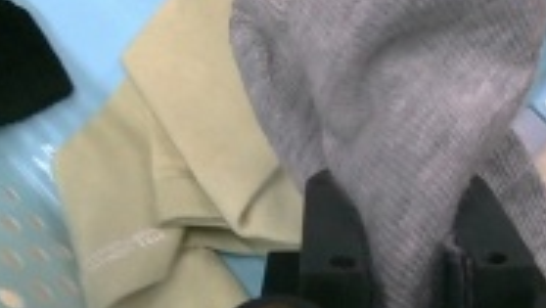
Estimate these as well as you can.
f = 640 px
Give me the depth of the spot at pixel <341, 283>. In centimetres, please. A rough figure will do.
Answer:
7 centimetres
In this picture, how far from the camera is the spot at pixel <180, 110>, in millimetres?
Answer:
243 millimetres
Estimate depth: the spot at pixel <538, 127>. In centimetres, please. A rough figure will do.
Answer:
16 centimetres
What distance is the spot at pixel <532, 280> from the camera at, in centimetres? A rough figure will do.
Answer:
7 centimetres
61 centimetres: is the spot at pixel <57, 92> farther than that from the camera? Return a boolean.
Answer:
false
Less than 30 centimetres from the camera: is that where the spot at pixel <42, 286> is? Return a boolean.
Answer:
true
